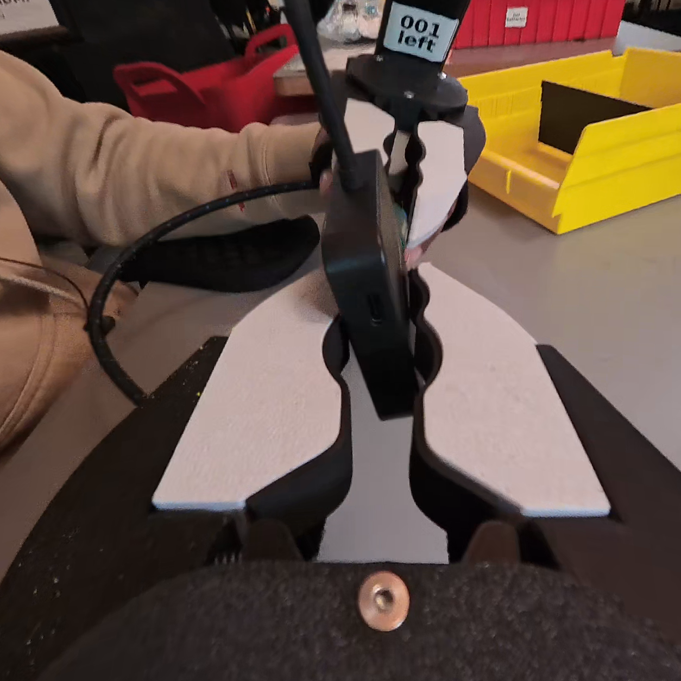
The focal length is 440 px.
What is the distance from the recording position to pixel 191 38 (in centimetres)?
107.5

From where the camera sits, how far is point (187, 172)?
1.203ft

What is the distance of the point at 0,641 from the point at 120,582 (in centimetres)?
1.2

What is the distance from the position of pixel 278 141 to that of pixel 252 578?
0.34m

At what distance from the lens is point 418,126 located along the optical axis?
0.22 meters

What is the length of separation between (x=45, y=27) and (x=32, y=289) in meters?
0.53

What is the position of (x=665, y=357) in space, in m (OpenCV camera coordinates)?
(0.210, 0.010, 0.262)

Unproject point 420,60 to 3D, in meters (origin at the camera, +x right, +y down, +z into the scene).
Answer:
(0.051, -0.176, 0.252)

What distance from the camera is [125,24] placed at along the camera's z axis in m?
0.96

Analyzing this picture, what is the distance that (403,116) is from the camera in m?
0.23

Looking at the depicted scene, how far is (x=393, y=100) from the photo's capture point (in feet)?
0.74

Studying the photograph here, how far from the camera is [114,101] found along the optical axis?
92.7cm

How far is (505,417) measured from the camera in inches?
3.01

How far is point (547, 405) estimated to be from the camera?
0.08m

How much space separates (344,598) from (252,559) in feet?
0.05

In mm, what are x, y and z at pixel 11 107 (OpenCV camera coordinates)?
(-255, -186, 355)
